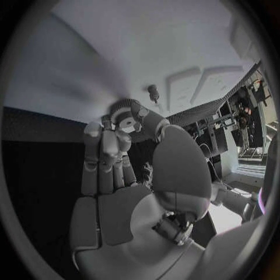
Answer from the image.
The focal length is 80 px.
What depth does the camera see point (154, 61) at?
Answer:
66 mm
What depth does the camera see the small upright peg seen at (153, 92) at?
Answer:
100 mm
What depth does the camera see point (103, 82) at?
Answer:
76 mm
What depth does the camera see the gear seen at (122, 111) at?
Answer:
120 mm
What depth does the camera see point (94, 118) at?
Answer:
138 mm
